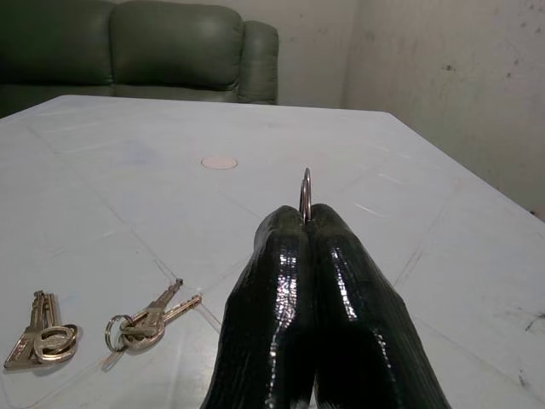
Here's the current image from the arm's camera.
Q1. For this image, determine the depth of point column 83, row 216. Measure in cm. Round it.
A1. 33 cm

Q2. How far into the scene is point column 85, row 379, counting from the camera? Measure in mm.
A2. 184 mm

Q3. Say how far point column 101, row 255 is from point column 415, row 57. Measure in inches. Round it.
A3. 39 in

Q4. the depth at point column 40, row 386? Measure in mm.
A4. 179 mm

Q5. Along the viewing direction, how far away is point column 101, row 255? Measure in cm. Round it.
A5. 27 cm

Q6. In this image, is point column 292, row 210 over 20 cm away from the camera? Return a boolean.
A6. false

